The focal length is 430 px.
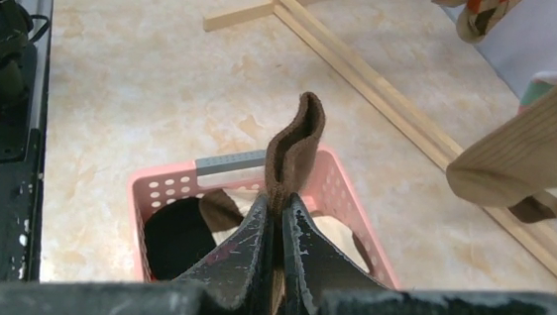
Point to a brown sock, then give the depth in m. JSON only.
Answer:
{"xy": [292, 146], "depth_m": 0.149}

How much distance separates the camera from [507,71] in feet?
2.387

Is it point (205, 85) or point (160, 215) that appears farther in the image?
point (205, 85)

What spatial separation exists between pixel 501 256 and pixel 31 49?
0.660m

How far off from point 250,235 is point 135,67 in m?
0.552

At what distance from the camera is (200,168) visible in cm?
41.2

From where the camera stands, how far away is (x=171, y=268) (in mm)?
404

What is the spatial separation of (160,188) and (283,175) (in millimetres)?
296

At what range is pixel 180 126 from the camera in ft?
1.800

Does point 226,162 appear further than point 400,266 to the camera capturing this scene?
No

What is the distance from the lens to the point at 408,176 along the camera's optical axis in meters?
0.556

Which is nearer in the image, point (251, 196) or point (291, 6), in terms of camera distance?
point (251, 196)

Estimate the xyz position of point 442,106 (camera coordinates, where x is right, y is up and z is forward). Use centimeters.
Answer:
(25.5, 7.9, 65.4)

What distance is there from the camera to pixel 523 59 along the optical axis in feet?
2.284

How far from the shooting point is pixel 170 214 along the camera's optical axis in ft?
1.405

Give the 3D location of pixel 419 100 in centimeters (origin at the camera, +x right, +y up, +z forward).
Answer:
(21.9, 8.8, 65.5)

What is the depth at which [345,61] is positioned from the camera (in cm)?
64.7

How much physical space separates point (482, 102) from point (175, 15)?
1.685ft
